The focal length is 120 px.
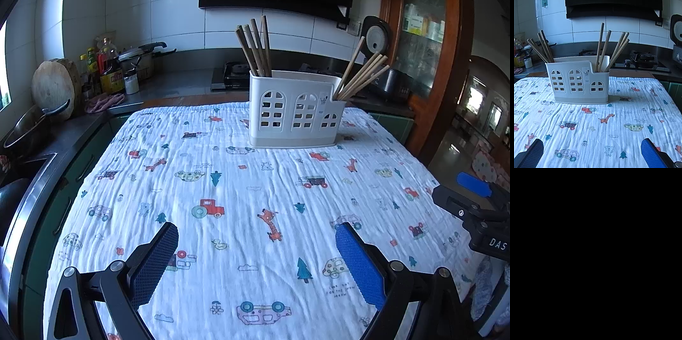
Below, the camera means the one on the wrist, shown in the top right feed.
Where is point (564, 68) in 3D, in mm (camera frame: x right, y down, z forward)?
(-96, -46, 339)

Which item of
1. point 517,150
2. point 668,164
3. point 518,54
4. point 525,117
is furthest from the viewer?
point 518,54

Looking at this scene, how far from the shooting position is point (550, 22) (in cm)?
108.6

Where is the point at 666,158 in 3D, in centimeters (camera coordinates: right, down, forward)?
(5.1, 5.0, 6.5)

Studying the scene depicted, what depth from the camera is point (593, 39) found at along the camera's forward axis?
3.780 feet

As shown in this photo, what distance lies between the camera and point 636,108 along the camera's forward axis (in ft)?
1.180

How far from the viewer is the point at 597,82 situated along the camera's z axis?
1.163 ft

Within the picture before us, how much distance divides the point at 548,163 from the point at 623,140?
0.173 meters

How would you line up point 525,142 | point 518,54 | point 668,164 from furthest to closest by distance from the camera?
point 518,54, point 525,142, point 668,164

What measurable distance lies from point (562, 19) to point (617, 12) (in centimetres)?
53.4

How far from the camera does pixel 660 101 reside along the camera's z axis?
0.395 metres

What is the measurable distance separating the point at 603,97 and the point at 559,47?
995mm

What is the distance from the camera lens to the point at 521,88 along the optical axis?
525 millimetres

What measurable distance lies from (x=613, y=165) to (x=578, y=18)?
120.7 centimetres

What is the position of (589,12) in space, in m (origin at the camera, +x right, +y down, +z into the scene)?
(-0.065, -0.670, 0.976)

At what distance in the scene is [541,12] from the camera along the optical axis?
3.378ft

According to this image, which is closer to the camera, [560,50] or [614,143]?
[614,143]

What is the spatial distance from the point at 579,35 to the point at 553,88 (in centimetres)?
91.2

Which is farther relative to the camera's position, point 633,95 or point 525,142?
point 633,95

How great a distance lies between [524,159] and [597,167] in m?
0.174

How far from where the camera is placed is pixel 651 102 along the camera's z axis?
0.387 meters

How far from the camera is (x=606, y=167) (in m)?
0.188

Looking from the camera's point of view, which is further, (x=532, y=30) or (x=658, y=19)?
(x=532, y=30)
